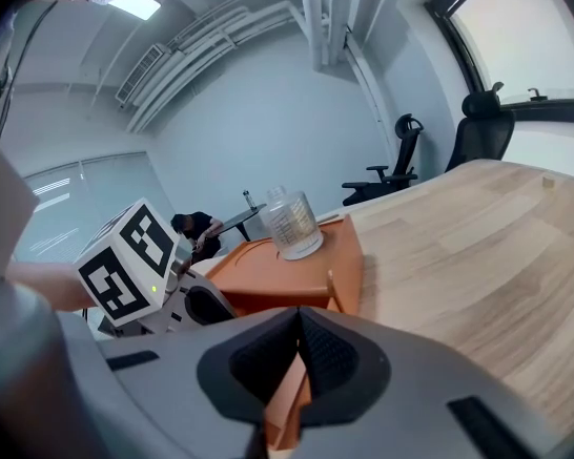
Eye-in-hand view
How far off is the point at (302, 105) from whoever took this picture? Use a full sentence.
The camera sees the point at (302, 105) at a depth of 1.57 meters.
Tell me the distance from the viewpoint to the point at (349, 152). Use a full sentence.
The range from the camera to the point at (349, 152) is 1.68 meters.
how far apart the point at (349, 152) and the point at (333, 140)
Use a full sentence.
The distance of the point at (349, 152) from the point at (333, 140) is about 0.24 meters.
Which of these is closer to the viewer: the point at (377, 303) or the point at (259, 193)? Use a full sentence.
Looking at the point at (377, 303) and the point at (259, 193), the camera sits closer to the point at (377, 303).
